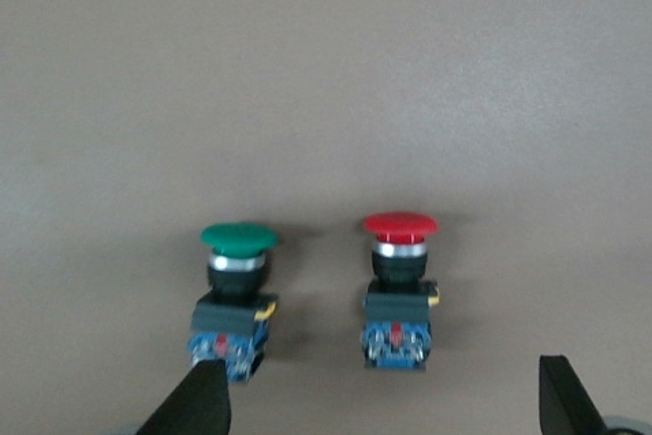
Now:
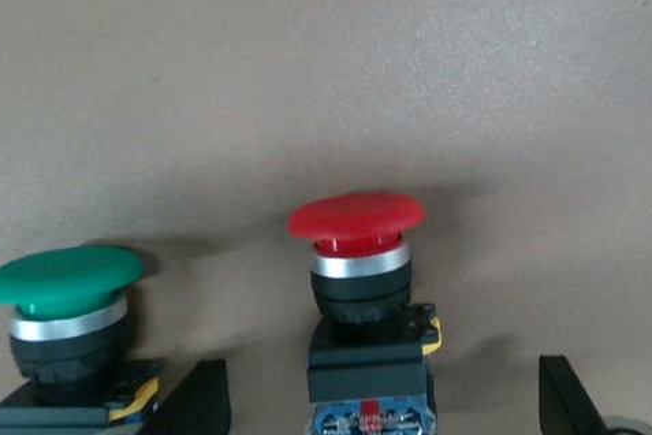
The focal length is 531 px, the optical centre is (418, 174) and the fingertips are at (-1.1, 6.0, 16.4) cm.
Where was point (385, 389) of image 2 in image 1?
[405, 319]
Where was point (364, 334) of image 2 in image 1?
[398, 287]
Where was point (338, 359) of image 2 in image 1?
[382, 299]
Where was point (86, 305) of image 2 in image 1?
[248, 254]
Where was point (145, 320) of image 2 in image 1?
[271, 270]
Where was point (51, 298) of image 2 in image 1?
[233, 247]
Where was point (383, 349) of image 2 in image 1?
[407, 297]
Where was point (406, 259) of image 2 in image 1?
[425, 250]
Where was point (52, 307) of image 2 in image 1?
[231, 252]
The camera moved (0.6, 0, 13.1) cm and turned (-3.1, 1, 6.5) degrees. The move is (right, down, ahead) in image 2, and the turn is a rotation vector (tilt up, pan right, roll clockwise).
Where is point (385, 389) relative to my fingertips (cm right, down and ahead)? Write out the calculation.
In image 1: (405, 319)
Lens distortion: small
With the camera's turn undone = (405, 319) rotated by (3.1, -1, -6.5) degrees = (411, 290)
Shift in y = 290 - 389 = -99 px
Pixels from centre = 290 - 174 = 116 px
Depth = (focal length * move down - pixels from centre * move ahead) / shift = (531 * 0 - 116 * 13.1) / (-99) = (0 - 1519.6) / (-99) = -1519.6 / (-99) = 15.3 cm
Right of the camera = (x - centre x) * depth / focal length = (385 - 418) * 15.3 / 531 = -1.0 cm
Down from the camera = (y - centre y) * depth / focal length = (389 - 174) * 15.3 / 531 = 6.2 cm
Offset = (right, down, depth) - fingertips = (-1.0, 6.2, 15.3) - (-1.1, 6.0, 16.4) = (0.1, 0.2, -1.1) cm
Between the fingers? yes
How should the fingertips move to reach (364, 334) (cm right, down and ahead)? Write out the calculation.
In image 1: (398, 287)
Lens distortion: small
With the camera's turn undone = (398, 287) rotated by (3.1, -1, -6.5) degrees = (400, 259)
Shift in y = 259 - 334 = -75 px
Pixels from centre = 259 - 174 = 85 px
Depth = (focal length * move down - pixels from centre * move ahead) / shift = (531 * 0 - 85 * 13.1) / (-75) = (0 - 1113.5) / (-75) = -1113.5 / (-75) = 14.8 cm
Right of the camera = (x - centre x) * depth / focal length = (364 - 418) * 14.8 / 531 = -1.5 cm
Down from the camera = (y - centre y) * depth / focal length = (334 - 174) * 14.8 / 531 = 4.5 cm
Offset = (right, down, depth) - fingertips = (-1.5, 4.5, 14.8) - (-1.1, 6.0, 16.4) = (-0.4, -1.5, -1.6) cm
Between the fingers? maybe
